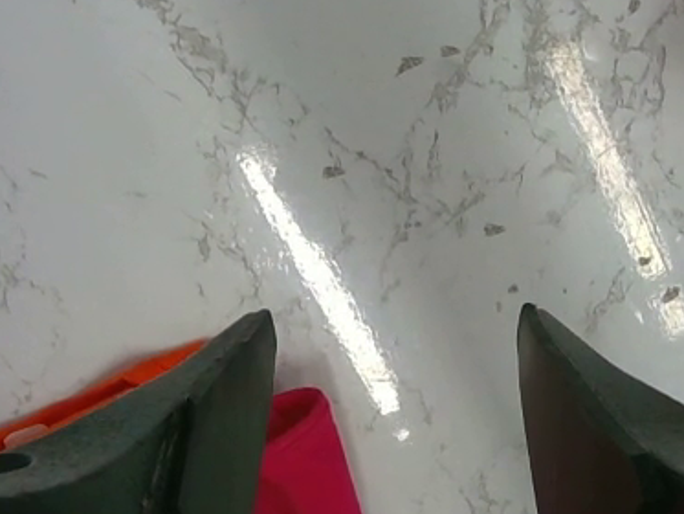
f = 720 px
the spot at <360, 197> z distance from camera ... 353 millimetres
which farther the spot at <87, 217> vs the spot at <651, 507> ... The spot at <87, 217>
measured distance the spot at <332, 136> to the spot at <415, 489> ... 196 millimetres
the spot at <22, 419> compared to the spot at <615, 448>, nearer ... The spot at <615, 448>
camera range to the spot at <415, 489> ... 395 millimetres
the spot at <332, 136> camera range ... 345 millimetres
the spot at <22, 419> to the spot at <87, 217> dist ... 111 millimetres
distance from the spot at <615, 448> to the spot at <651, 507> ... 12 millimetres
